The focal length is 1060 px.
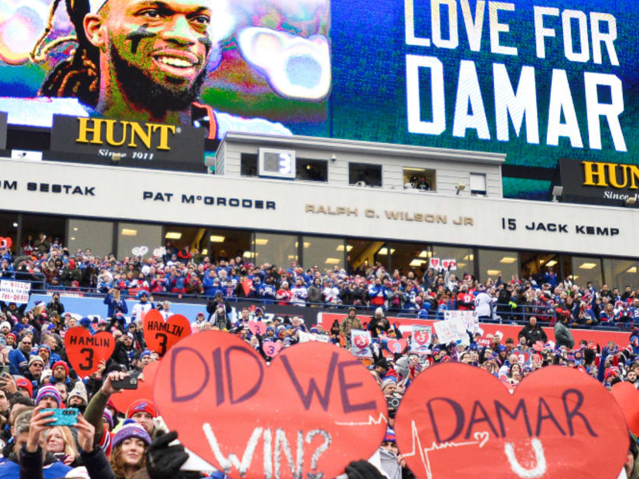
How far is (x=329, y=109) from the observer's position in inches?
1655

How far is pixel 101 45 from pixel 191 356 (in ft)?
122

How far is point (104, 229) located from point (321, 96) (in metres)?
10.9

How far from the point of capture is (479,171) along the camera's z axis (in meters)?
41.5

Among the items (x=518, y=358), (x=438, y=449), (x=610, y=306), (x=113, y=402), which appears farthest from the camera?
(x=610, y=306)

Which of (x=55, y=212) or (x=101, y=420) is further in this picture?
(x=55, y=212)

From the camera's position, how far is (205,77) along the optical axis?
134ft

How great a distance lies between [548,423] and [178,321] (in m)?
6.34

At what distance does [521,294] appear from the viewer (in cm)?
3318

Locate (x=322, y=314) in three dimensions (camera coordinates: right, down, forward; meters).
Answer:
(0.08, 2.06, 29.03)

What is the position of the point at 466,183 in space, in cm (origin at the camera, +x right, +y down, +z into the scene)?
(569, -217, 4126)

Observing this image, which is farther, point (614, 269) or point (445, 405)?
point (614, 269)

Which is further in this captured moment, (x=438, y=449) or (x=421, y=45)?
(x=421, y=45)

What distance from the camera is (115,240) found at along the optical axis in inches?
1416

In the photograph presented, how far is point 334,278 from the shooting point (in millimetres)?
31673

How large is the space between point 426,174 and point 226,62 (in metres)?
8.92

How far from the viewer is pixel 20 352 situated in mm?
13758

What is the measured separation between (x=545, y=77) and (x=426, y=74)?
16.9 feet

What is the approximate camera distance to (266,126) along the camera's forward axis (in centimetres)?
4105

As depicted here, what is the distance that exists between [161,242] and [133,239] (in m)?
0.98

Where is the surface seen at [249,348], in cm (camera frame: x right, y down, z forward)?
(-29, 44, 433)

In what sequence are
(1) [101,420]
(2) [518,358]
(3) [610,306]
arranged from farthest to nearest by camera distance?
(3) [610,306] → (2) [518,358] → (1) [101,420]

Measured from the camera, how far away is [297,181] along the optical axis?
38.8 m
